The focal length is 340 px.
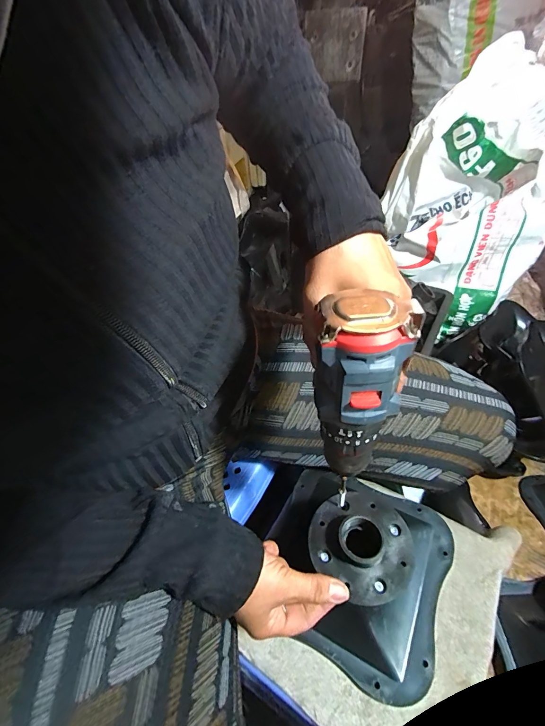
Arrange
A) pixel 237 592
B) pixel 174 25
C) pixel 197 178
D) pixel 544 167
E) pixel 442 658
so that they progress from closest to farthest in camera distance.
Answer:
1. pixel 174 25
2. pixel 197 178
3. pixel 237 592
4. pixel 442 658
5. pixel 544 167

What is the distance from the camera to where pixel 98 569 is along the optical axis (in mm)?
248

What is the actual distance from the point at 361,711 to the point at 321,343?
343 millimetres

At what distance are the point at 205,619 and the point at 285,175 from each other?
0.367 meters

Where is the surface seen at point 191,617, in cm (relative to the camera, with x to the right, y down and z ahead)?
(-6.3, 20.1, 27.0)

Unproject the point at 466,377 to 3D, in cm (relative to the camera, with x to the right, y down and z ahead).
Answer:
(23.4, 1.8, 41.4)

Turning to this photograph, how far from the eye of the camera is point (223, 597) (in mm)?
264

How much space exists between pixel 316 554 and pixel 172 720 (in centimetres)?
15.6

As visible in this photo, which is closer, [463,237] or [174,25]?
[174,25]

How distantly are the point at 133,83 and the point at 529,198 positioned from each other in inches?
32.72

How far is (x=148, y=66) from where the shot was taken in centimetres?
16.1

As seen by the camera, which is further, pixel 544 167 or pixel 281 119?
pixel 544 167

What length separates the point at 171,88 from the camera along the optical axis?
0.561ft

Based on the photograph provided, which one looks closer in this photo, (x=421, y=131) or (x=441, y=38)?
(x=421, y=131)

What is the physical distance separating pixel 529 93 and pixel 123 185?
0.898 m

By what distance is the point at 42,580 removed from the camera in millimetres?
238

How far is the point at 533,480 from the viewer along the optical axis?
2.254 feet

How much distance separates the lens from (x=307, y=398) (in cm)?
40.9

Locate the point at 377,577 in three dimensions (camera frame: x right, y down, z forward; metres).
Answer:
(0.095, 0.195, 0.312)

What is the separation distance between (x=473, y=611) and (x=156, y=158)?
18.87 inches

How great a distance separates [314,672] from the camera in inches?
12.83

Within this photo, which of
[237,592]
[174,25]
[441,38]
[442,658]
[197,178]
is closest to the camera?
[174,25]

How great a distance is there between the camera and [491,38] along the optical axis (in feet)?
3.607
